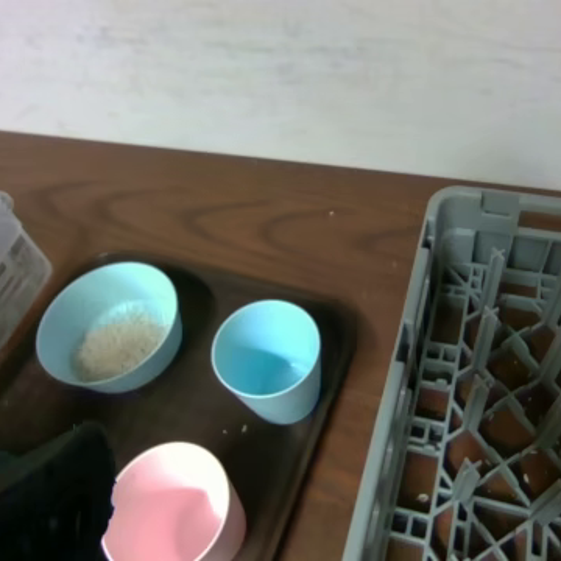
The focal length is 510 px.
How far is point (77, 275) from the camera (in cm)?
52.0
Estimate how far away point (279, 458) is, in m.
0.392
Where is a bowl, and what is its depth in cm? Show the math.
Location: (123, 289)
Endpoints: (39, 327), (181, 327)
Apparent size = 181 - 39 = 142 px
Real size: about 12.3 cm
Depth = focal length * real size / apparent size = 510 * 12.3 / 142 = 44.2 cm
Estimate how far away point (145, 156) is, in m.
0.628
